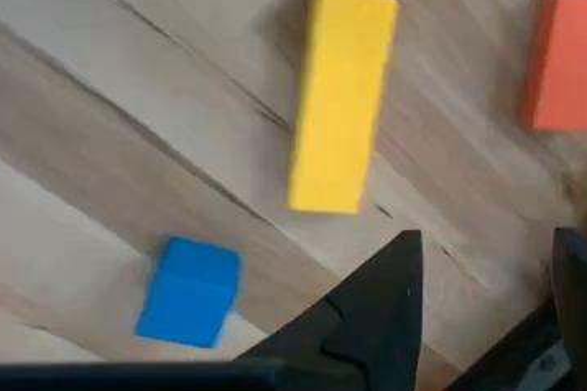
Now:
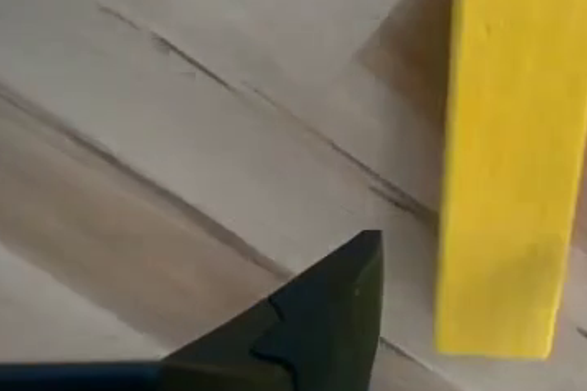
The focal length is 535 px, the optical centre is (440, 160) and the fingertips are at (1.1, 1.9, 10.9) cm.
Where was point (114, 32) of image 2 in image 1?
out of view
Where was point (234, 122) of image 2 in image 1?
[167, 60]
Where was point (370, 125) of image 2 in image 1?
[257, 69]
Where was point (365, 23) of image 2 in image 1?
[257, 7]
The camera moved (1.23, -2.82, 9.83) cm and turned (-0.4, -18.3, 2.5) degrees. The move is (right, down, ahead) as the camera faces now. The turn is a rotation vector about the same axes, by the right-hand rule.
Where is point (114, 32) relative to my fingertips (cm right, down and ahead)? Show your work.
Same point in image 1: out of view, so can't triangulate
Depth by eye ≈ 12.1 cm
Right of the camera = (x − centre x) × depth ÷ focal length = (114 − 440) × 12.1 ÷ 535 = -7.4 cm
Down from the camera = (y − centre y) × depth ÷ focal length = (32 − 160) × 12.1 ÷ 535 = -2.9 cm
Offset = (right, down, depth) − fingertips = (-7.4, -2.9, 12.1) − (1.1, 1.9, 10.9) = (-8.5, -4.8, 1.2) cm
Between the fingers? no
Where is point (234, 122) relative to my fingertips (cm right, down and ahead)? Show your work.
Same point in image 1: (167, 60)
Lens distortion: small
Corrected for the turn = (167, 60) rotated by (0.4, 18.3, -2.5) degrees = (354, 74)
Shift in x = 354 − 234 = 120 px
Pixels from centre = 354 − 440 = -86 px
Depth = (focal length × move right − pixels from centre × move ahead) ÷ shift = (535 × 1.23 − (-86) × 9.83) ÷ 120 = (658.05 − (-845.38)) ÷ 120 = 1503.43 ÷ 120 = 12.5 cm
Right of the camera = (x − centre x) × depth ÷ focal length = (234 − 440) × 12.5 ÷ 535 = -4.8 cm
Down from the camera = (y − centre y) × depth ÷ focal length = (122 − 160) × 12.5 ÷ 535 = -0.9 cm
Offset = (right, down, depth) − fingertips = (-4.8, -0.9, 12.5) − (1.1, 1.9, 10.9) = (-5.9, -2.8, 1.6) cm
Between the fingers? no
